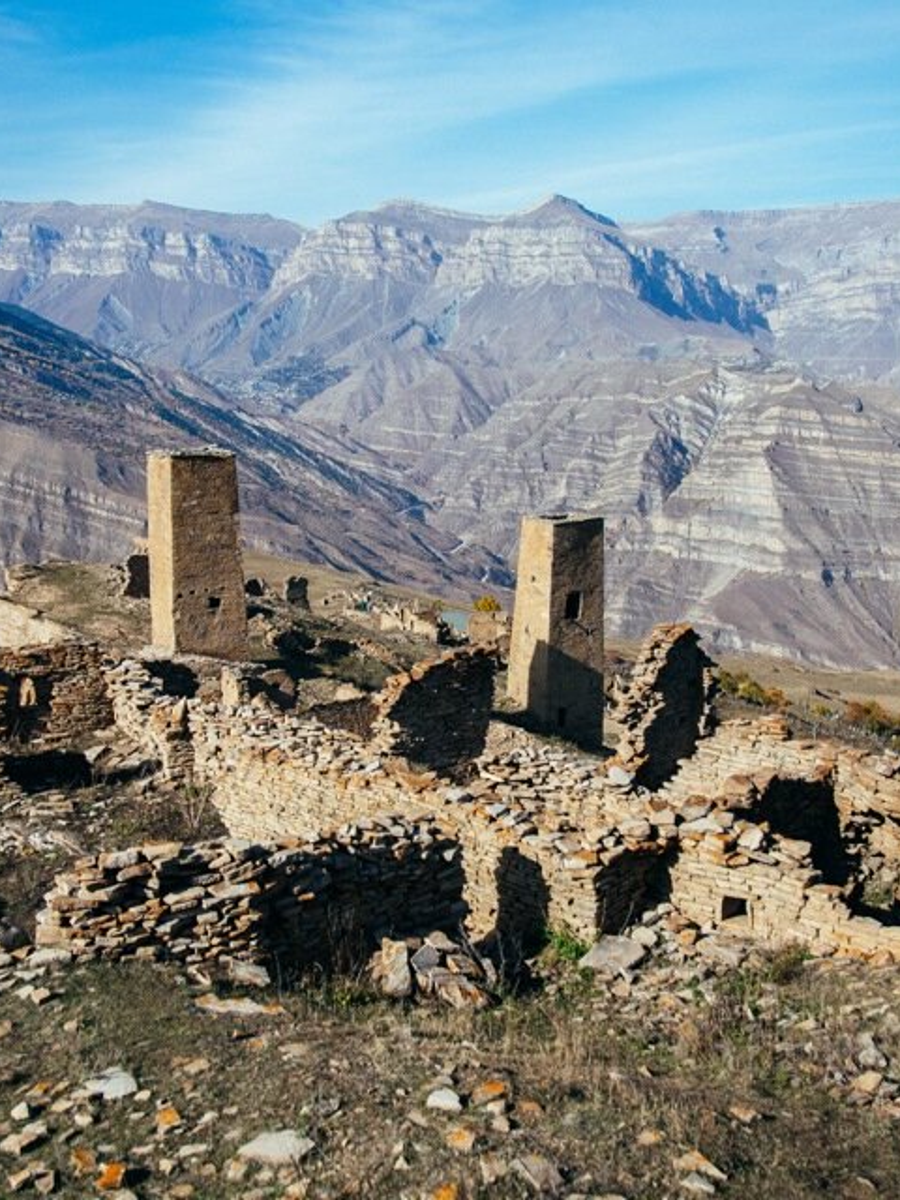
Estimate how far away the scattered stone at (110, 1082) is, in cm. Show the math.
Edges: (86, 1095), (134, 1075)
Actual size ≈ 28.1 cm
Size in the image = √((134 − 86)² + (1095 − 1075)²) = 52 px
Focal length ≈ 1190 px
Depth = focal length × actual size / size in the image = 1190 × 28.1 / 52 = 643.1 cm
